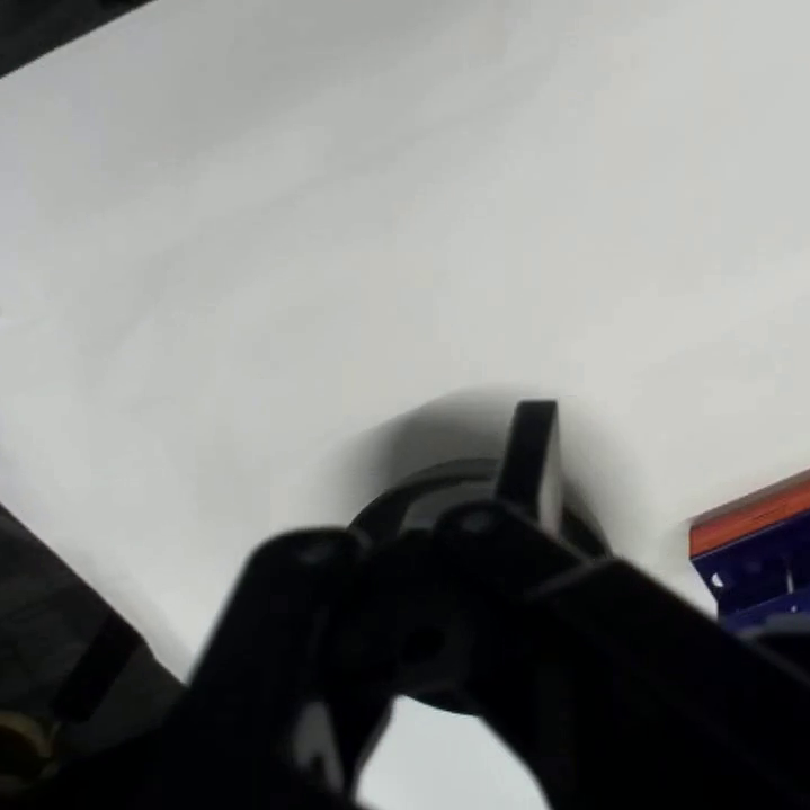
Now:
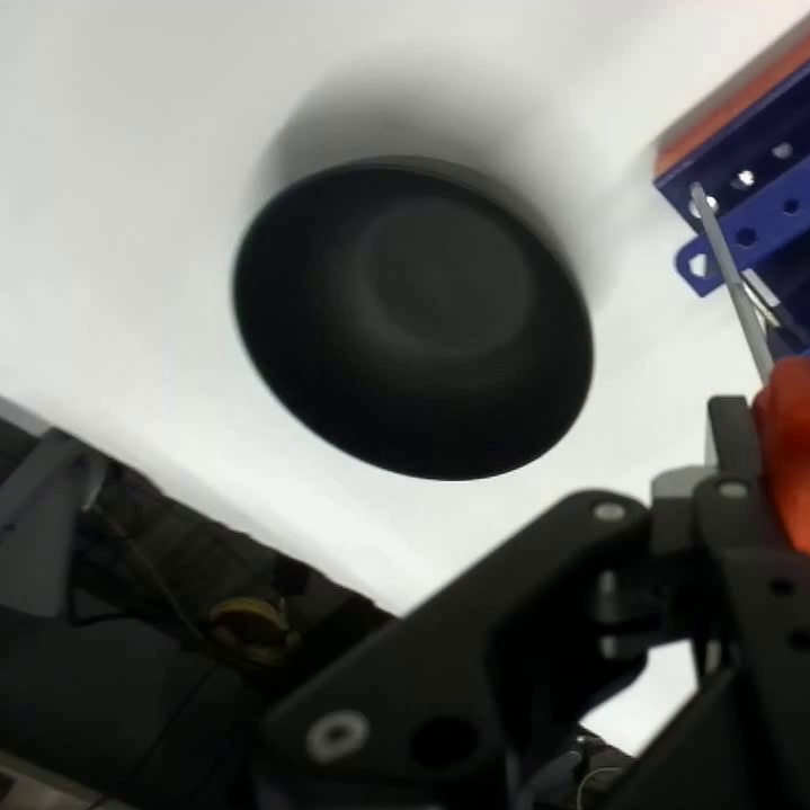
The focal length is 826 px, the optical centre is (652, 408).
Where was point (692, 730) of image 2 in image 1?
on the gripper
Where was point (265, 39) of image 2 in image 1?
[443, 366]
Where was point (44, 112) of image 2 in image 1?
[236, 355]
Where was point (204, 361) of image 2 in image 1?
hidden
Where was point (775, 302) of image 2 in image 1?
hidden
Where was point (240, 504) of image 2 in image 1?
hidden
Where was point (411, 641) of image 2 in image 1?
on the gripper
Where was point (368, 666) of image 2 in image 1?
on the gripper
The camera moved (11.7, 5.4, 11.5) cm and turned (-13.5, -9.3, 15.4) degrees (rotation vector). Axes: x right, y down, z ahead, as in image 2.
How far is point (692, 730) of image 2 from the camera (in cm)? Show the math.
In image 1: it moves with the camera, so can't triangulate
Depth by eye ≈ 8.1 cm
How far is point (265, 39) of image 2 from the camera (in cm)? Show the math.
In image 1: (443, 366)
Lens distortion: small
Corrected for the turn = (443, 366) rotated by (13.5, 9.3, -15.4) degrees = (546, 211)
Disparity in x = 546 - 265 = 281 px
Pixels from centre = 546 - 652 = -106 px
Depth = (focal length * move right - pixels from centre * move ahead) / disparity = (826 * 11.7 - (-106) * 11.5) / 281 = (9664.2 - (-1219)) / 281 = 10883.2 / 281 = 38.7 cm
